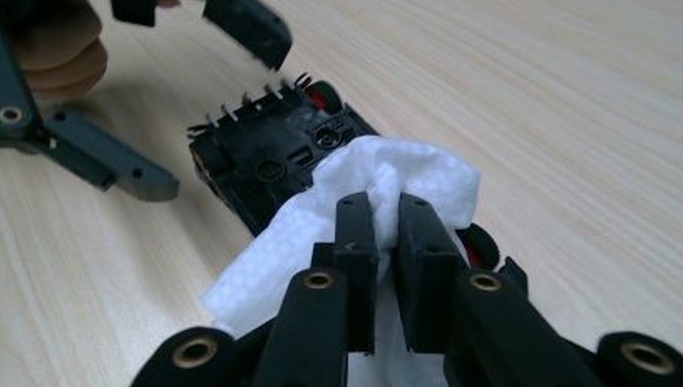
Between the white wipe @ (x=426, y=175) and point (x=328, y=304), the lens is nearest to point (x=328, y=304).
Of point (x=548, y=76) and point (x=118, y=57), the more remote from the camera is point (x=118, y=57).
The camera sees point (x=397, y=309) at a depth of 0.09 meters.
